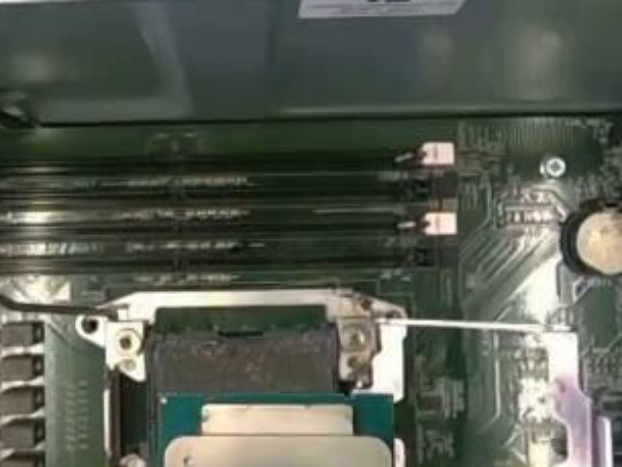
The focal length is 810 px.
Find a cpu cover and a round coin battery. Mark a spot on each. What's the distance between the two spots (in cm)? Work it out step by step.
Cpu cover: at (576, 427), depth ≈ 20.4 cm
Round coin battery: at (602, 239), depth ≈ 24.7 cm
Gap across the image ≈ 5.3 cm
Depth gap = 24.7 - 20.4 = 4.3 cm
Distance = √(gap across the image² + depth gap²) = √(5.3² + 4.3²) = 6.8 cm
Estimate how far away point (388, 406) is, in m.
0.159
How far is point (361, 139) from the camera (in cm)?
25.3
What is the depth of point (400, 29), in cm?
16.5
